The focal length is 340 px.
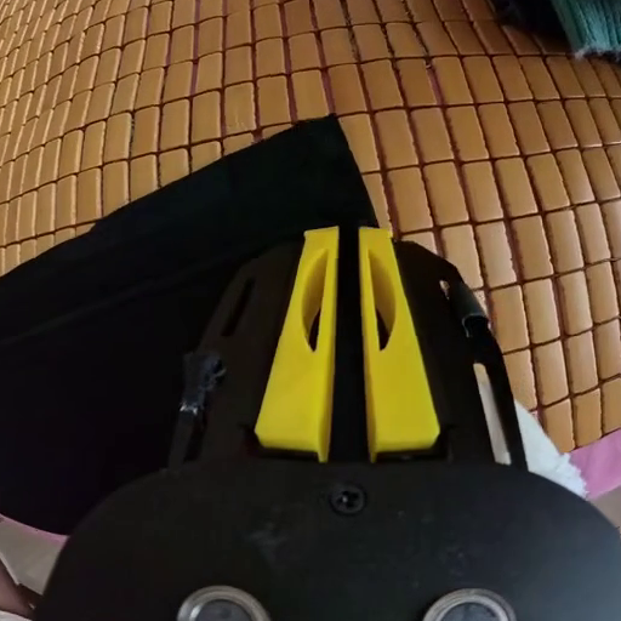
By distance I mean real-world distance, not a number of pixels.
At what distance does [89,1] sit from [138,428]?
13.96 inches

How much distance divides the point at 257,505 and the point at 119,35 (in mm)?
306

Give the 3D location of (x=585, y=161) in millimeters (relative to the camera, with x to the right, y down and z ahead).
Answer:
(167, -82, 149)

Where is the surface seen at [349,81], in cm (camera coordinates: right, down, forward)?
(2.1, -13.0, 16.5)

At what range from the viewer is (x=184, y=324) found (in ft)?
0.588

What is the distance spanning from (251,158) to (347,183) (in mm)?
54

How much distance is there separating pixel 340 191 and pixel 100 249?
0.147 metres

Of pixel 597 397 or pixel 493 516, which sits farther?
pixel 597 397

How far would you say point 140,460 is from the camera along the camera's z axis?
188mm

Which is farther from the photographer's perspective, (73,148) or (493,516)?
(73,148)

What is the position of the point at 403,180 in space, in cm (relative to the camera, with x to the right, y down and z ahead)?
(4.9, -6.7, 16.4)

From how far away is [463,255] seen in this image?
6.43 inches

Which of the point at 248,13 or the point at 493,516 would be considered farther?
the point at 248,13

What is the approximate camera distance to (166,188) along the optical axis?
0.177 metres

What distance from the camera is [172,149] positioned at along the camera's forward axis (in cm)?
18.0

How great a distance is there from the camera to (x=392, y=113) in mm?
162

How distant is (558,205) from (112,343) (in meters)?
0.270

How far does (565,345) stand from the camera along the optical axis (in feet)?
0.521

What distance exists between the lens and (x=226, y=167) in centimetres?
17.1

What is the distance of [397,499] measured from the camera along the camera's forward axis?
0.050 meters

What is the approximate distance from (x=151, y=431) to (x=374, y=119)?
0.218m
